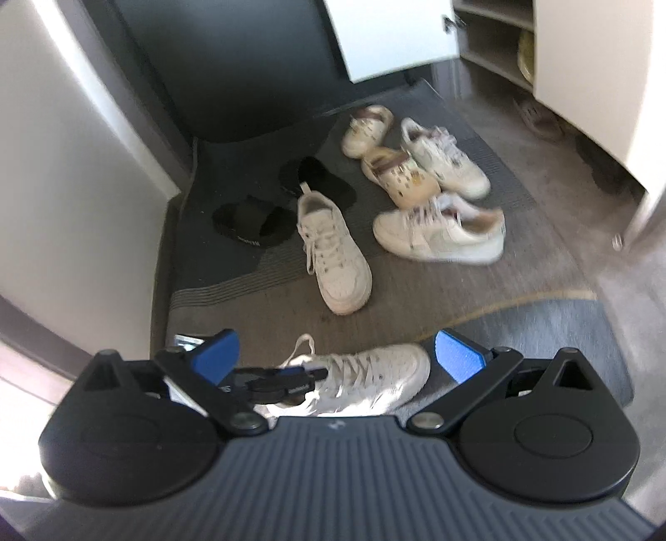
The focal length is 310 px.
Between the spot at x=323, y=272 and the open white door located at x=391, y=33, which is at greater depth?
open white door located at x=391, y=33
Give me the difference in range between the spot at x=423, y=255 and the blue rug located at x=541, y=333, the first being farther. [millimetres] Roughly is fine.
121
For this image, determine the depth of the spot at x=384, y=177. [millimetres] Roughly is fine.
686
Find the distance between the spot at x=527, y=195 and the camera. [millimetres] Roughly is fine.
627
